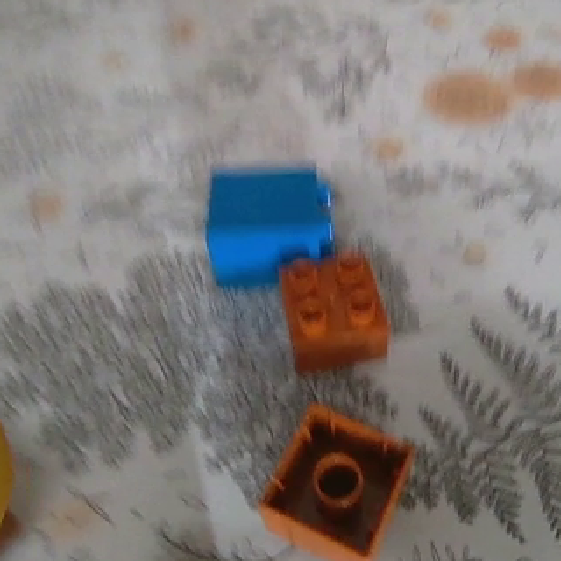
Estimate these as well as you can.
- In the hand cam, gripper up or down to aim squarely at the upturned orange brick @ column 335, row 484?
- That's a move down.
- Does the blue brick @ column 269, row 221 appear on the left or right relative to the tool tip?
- I'm going with left.
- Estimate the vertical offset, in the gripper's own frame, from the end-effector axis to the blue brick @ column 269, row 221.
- The up/down move of the end effector in its own frame that lines it up with the blue brick @ column 269, row 221 is 0.040 m down.
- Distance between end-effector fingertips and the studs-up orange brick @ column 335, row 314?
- Roughly 0.128 m.
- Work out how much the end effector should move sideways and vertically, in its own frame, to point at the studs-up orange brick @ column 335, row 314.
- Move the gripper 0.002 m left and 0.061 m down.
